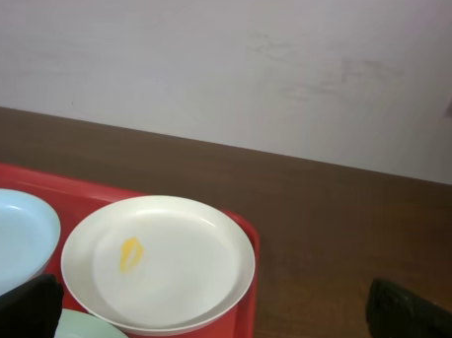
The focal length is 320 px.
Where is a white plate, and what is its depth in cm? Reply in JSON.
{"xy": [161, 295], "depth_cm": 29.6}
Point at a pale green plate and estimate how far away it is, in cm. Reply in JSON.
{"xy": [87, 334], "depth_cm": 24.3}
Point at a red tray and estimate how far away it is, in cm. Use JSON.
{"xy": [75, 196], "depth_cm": 41.3}
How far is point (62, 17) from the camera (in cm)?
56.3
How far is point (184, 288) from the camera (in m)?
0.307
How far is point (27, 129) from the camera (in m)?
0.578
